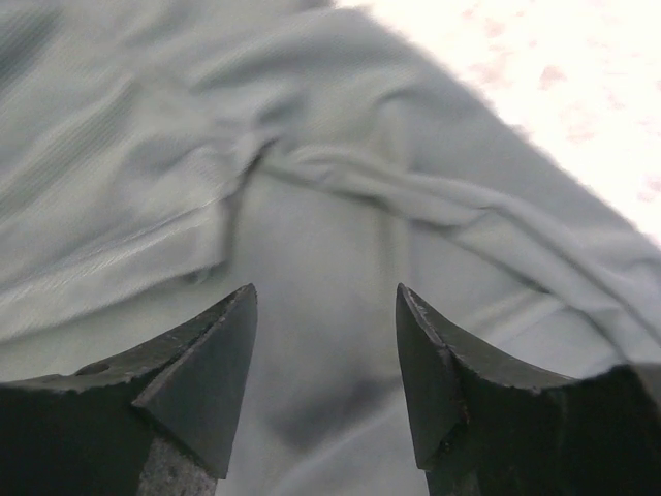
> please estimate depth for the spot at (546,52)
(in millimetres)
236 millimetres
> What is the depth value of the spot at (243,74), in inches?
6.8 inches
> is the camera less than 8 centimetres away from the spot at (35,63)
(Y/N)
N
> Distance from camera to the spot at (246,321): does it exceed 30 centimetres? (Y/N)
N
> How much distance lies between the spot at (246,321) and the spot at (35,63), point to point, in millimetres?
122 millimetres
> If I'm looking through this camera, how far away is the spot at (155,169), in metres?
0.162 metres
